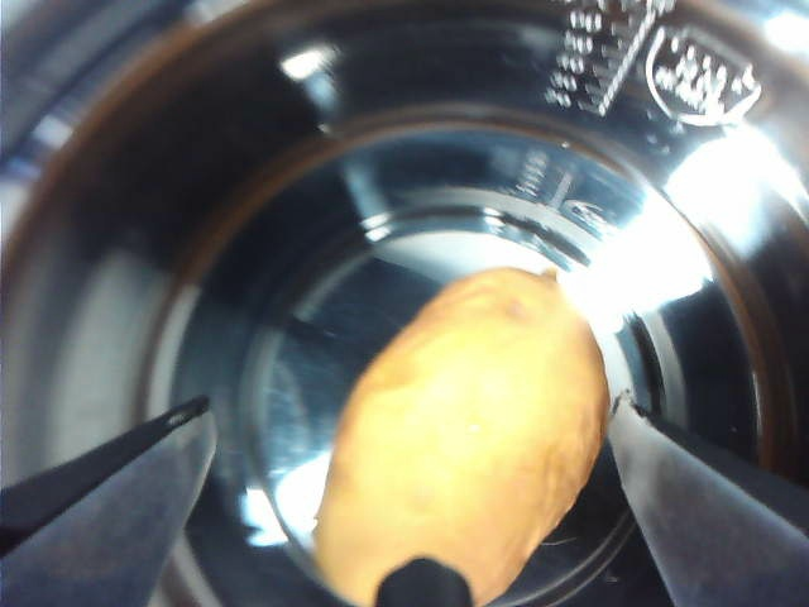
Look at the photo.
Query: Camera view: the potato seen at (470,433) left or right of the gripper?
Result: Right.
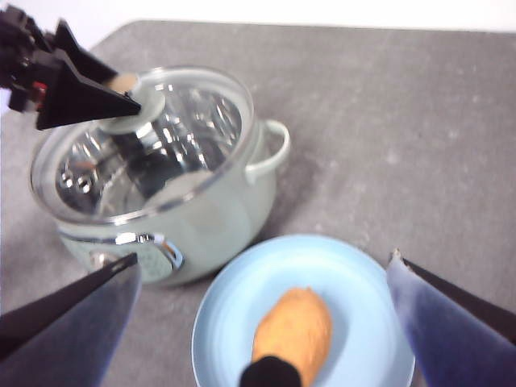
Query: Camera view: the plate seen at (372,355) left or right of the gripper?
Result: Right.
